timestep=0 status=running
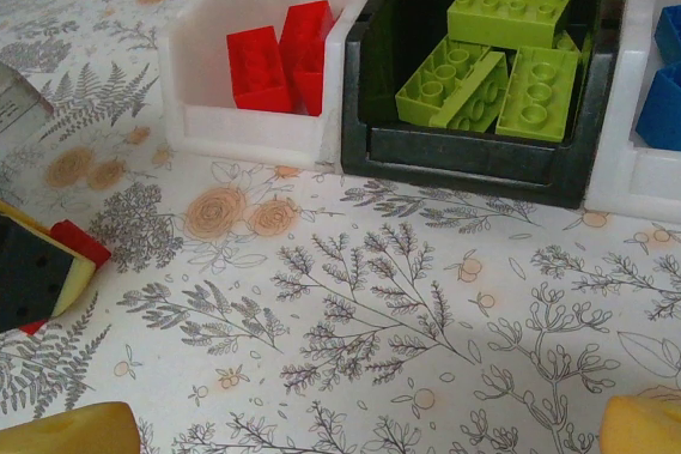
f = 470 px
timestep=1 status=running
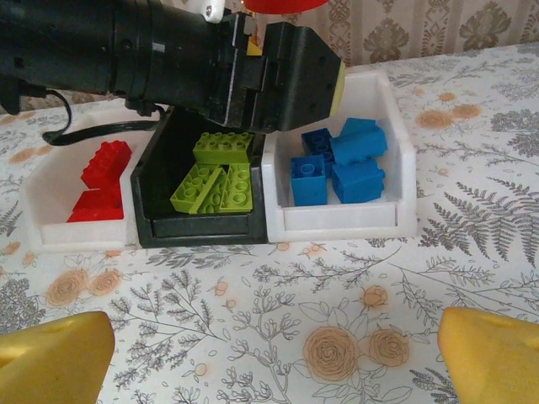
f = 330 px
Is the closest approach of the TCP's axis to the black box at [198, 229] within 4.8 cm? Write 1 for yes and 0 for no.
0

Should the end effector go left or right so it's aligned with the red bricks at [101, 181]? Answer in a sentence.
For the red bricks at [101, 181], it's left.

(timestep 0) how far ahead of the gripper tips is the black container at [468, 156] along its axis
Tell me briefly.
The black container at [468, 156]: 15.1 cm.

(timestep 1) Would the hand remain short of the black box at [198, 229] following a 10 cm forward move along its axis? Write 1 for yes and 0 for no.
1

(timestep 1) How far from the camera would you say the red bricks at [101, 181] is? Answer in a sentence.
Its depth is about 37.0 cm.

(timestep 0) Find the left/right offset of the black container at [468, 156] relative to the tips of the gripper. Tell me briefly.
Something like 5.0 cm to the right.

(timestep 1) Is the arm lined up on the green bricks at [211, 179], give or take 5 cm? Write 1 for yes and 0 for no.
0

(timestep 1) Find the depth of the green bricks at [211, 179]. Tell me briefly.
34.2 cm from the camera.

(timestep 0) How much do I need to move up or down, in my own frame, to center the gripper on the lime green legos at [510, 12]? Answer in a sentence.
Offset is 8.0 cm up.

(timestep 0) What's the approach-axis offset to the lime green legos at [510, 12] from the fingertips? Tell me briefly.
22.1 cm in the pointing direction.

